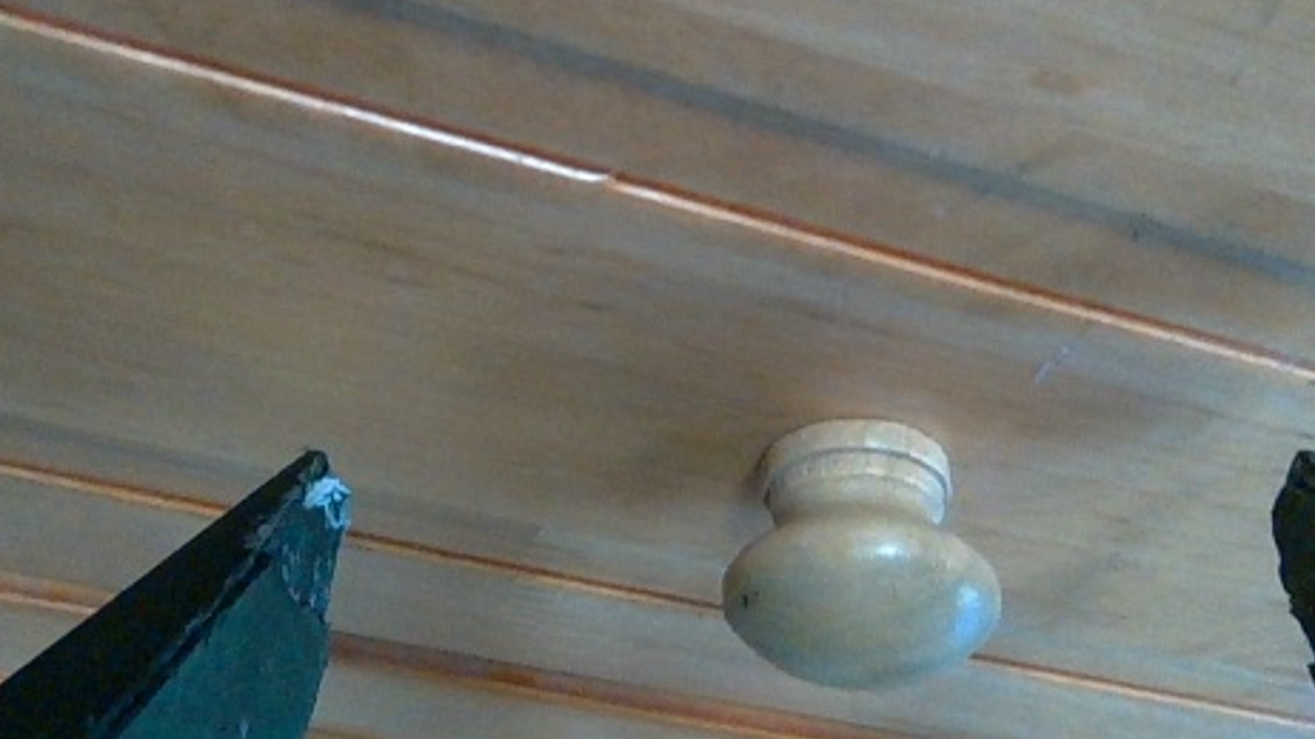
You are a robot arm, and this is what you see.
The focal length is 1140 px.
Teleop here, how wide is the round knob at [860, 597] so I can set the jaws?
0.8 inches.
